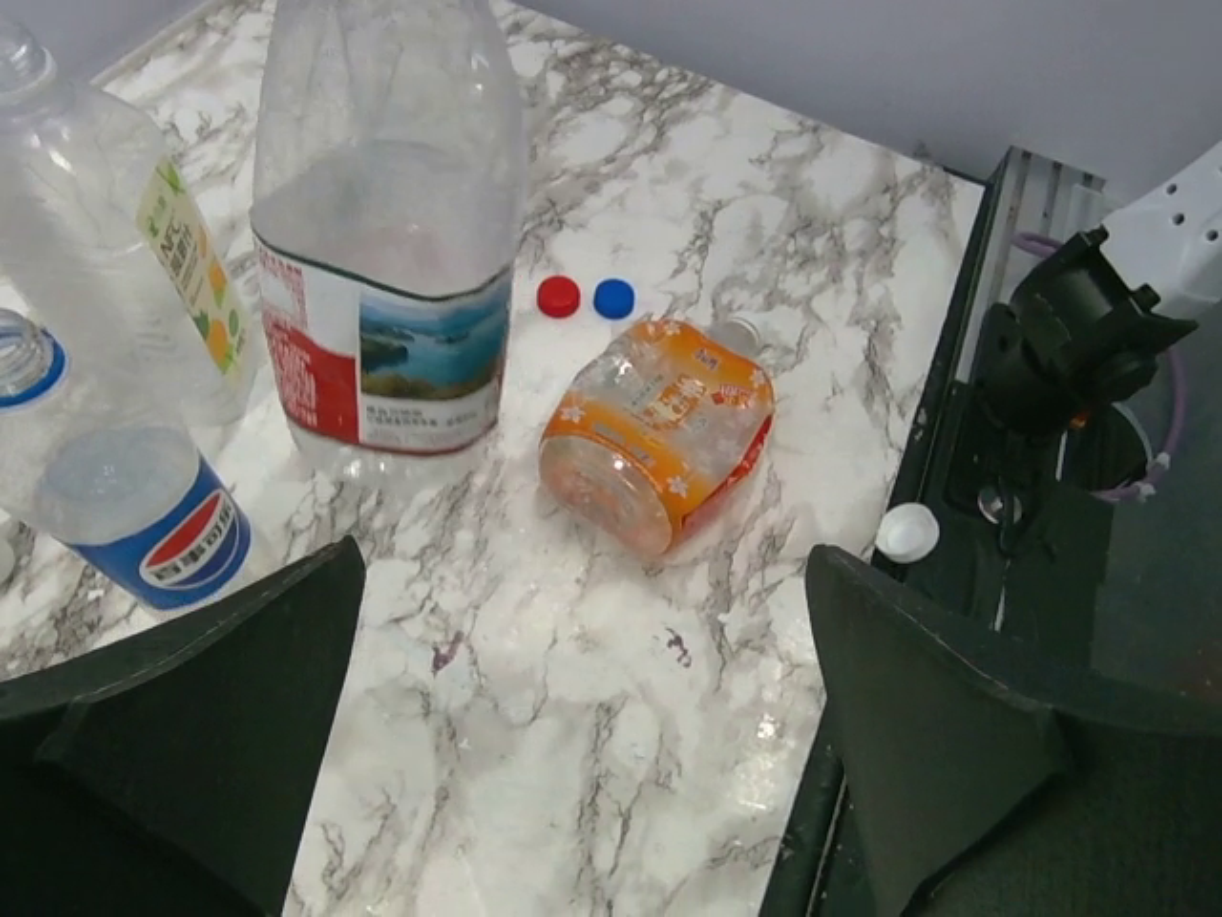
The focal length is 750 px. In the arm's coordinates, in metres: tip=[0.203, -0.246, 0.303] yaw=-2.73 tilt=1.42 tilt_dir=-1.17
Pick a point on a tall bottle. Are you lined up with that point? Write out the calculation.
Tall bottle: pixel (104, 472)
Where the gripper would land, going straight down: (550, 785)
Error right in the image ≈ -0.169 m
Error up in the image ≈ 0.076 m
Image right, in the arm's axes = (cos(yaw), sin(yaw)) = (cos(-2.73), sin(-2.73)) = (-0.916, -0.400)
Image up, in the arm's axes = (-sin(yaw), cos(yaw)) = (0.400, -0.916)
Move = error right · image right + error up · image up = -0.169 · (-0.916, -0.400) + 0.076 · (0.400, -0.916) = (0.185, -0.002) m
New position = tip + move = (0.203, -0.246) + (0.185, -0.002) = (0.388, -0.248) m
Length of the move = √(0.185² + (-0.002)²) = 0.185 m
Lined up (within 0.02 m)? 0.185 ≥ 0.02, so no
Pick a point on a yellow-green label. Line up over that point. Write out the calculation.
Yellow-green label: pixel (167, 218)
Where the gripper would land, going straight down: (550, 785)
Error right in the image ≈ -0.205 m
Error up in the image ≈ 0.235 m
Image right, in the arm's axes = (cos(yaw), sin(yaw)) = (cos(-2.73), sin(-2.73)) = (-0.916, -0.400)
Image up, in the arm's axes = (-sin(yaw), cos(yaw)) = (0.400, -0.916)
Move = error right · image right + error up · image up = -0.205 · (-0.916, -0.400) + 0.235 · (0.400, -0.916) = (0.282, -0.133) m
New position = tip + move = (0.203, -0.246) + (0.282, -0.133) = (0.485, -0.379) m
Length of the move = √(0.282² + (-0.133)²) = 0.312 m
Lined up before moving (within 0.02 m)? 0.312 ≥ 0.02, so no
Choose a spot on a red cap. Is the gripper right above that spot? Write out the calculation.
Red cap: pixel (558, 297)
Where the gripper would land, going straight down: (550, 785)
Error right in the image ≈ -0.010 m
Error up in the image ≈ 0.330 m
Image right, in the arm's axes = (cos(yaw), sin(yaw)) = (cos(-2.73), sin(-2.73)) = (-0.916, -0.400)
Image up, in the arm's axes = (-sin(yaw), cos(yaw)) = (0.400, -0.916)
Move = error right · image right + error up · image up = -0.010 · (-0.916, -0.400) + 0.330 · (0.400, -0.916) = (0.141, -0.298) m
New position = tip + move = (0.203, -0.246) + (0.141, -0.298) = (0.344, -0.544) m
Length of the move = √(0.141² + (-0.298)²) = 0.330 m
Lined up (within 0.02 m)? 0.330 ≥ 0.02, so no
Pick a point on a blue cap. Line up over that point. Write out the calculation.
Blue cap: pixel (613, 295)
Where the gripper would land, going straight down: (550, 785)
Error right in the image ≈ 0.030 m
Error up in the image ≈ 0.335 m
Image right, in the arm's axes = (cos(yaw), sin(yaw)) = (cos(-2.73), sin(-2.73)) = (-0.916, -0.400)
Image up, in the arm's axes = (-sin(yaw), cos(yaw)) = (0.400, -0.916)
Move = error right · image right + error up · image up = 0.030 · (-0.916, -0.400) + 0.335 · (0.400, -0.916) = (0.107, -0.319) m
New position = tip + move = (0.203, -0.246) + (0.107, -0.319) = (0.310, -0.565) m
Length of the move = √(0.107² + (-0.319)²) = 0.336 m
Lined up before moving (within 0.02 m)? 0.336 ≥ 0.02, so no
